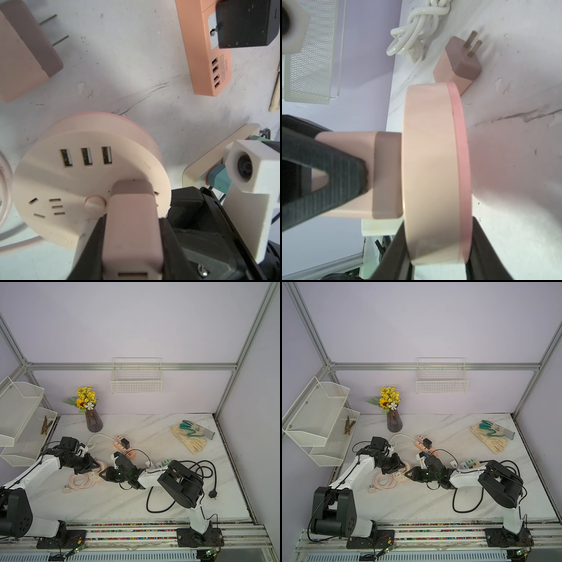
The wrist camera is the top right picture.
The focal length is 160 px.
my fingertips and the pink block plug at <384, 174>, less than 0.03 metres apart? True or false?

false

